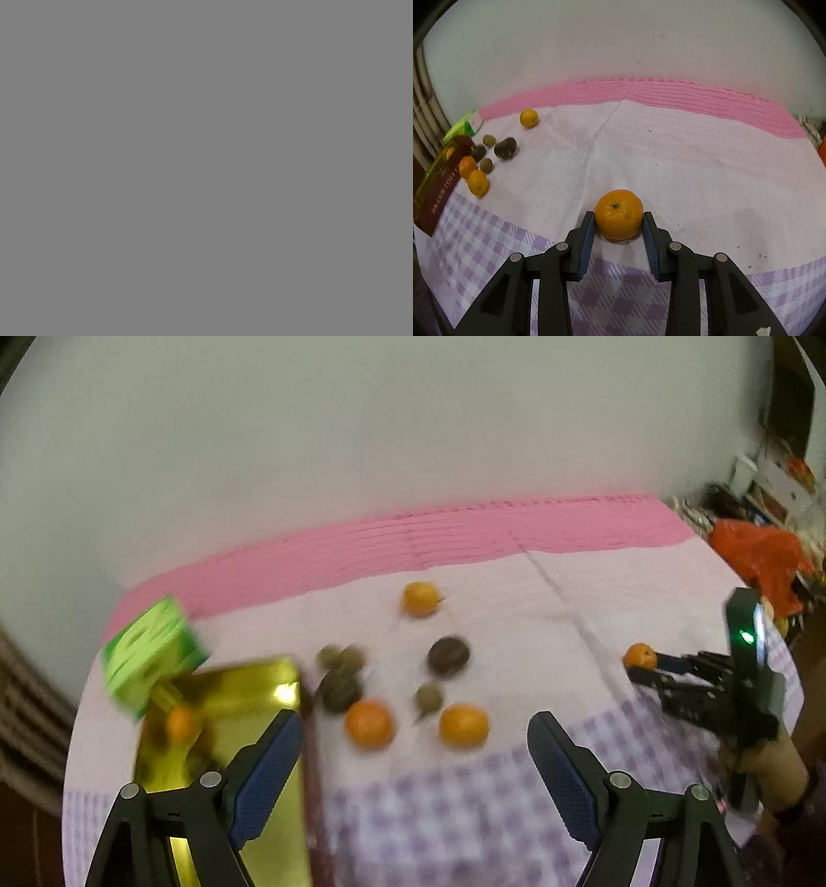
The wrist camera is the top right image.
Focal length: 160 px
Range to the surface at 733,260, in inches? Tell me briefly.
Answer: The surface at 733,260 appears at a camera distance of 3.7 in.
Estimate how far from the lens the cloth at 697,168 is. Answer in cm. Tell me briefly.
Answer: The cloth at 697,168 has a depth from the camera of 16.0 cm.
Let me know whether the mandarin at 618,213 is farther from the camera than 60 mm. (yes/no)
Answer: yes
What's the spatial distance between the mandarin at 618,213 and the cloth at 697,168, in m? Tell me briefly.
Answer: Measured in 3D, the distance from the mandarin at 618,213 to the cloth at 697,168 is 0.108 m.
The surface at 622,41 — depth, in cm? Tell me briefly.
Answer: The surface at 622,41 sits 28.4 cm from the camera.
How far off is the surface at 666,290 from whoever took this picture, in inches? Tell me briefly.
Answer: Relative to the camera, the surface at 666,290 sits at a depth of 3.6 in.
